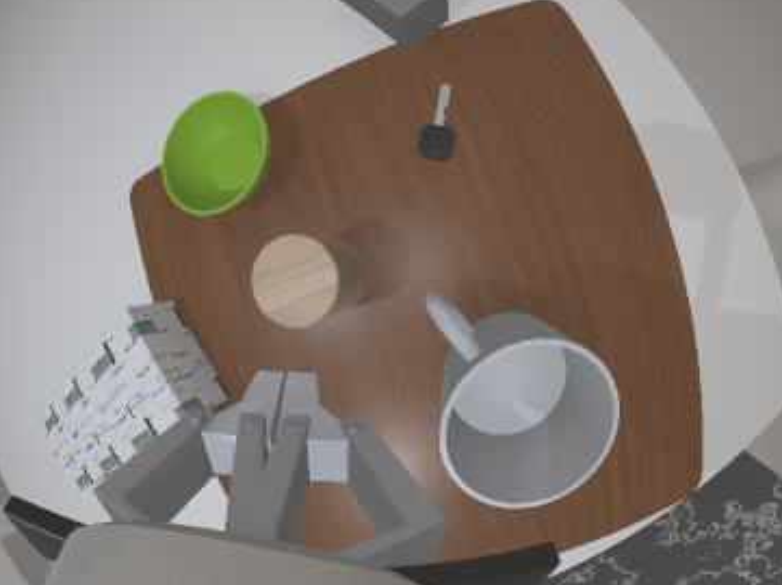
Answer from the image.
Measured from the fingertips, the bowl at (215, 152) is 23 centimeters away.
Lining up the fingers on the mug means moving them 14 centimeters right and 9 centimeters down.
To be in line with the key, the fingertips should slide 8 centimeters right.
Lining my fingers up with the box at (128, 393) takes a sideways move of 15 centimeters left.
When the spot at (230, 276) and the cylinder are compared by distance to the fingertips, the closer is the cylinder.
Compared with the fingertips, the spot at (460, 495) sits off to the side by 11 centimeters right.
